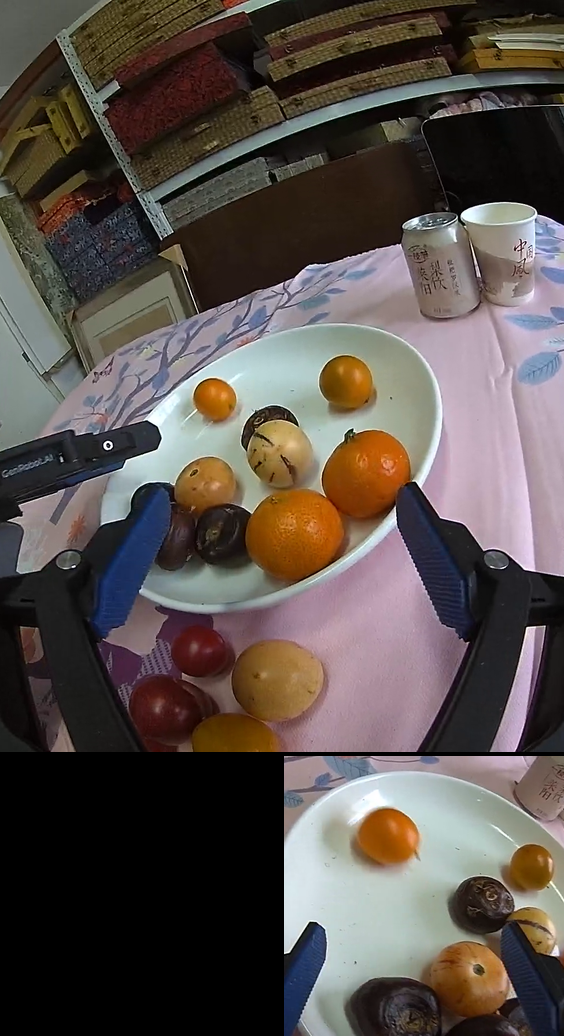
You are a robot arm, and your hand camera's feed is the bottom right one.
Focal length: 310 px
From this vantage point, how far off is the white plate near (328, 901)? Tell me briefly.
It's 6.8 inches away.
How broad is the blurred orange near (389, 835)? Tell me briefly.
Best guess: 1.7 inches.
